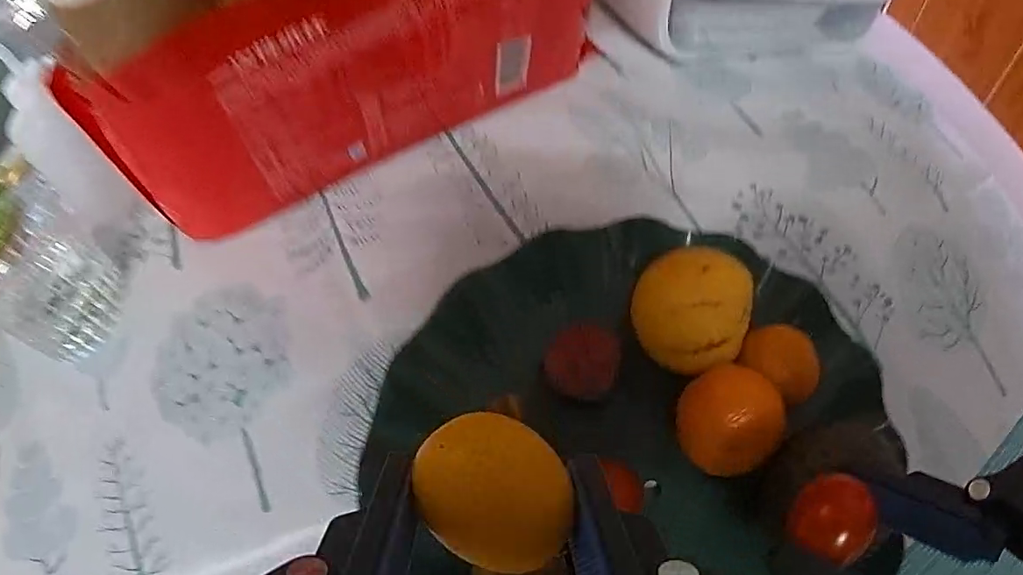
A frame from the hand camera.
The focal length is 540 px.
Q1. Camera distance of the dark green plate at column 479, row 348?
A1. Roughly 23.1 centimeters.

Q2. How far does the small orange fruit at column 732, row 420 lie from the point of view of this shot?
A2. Roughly 18.4 centimeters.

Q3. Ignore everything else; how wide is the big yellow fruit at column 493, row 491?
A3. Roughly 3.6 centimeters.

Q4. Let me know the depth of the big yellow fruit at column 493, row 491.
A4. Roughly 10.0 centimeters.

